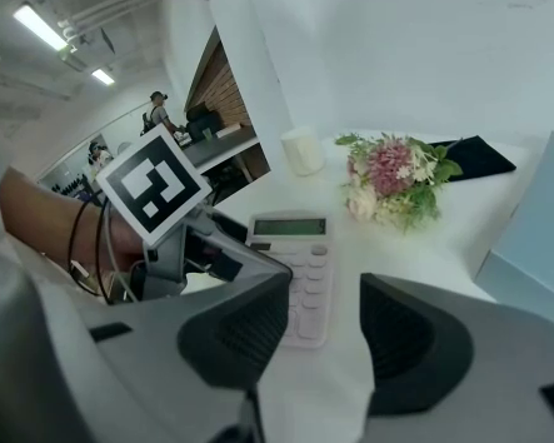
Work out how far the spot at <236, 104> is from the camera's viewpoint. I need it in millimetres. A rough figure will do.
1454
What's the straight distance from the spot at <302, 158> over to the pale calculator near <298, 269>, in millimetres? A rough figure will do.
262
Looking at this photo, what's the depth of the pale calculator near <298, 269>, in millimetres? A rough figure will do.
209
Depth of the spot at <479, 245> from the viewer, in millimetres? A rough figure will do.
139
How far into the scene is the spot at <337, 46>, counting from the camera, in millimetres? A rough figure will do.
405
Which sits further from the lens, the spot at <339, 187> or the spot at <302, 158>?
spot at <302, 158>
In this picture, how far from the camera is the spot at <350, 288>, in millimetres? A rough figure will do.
194
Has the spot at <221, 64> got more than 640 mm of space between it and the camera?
yes
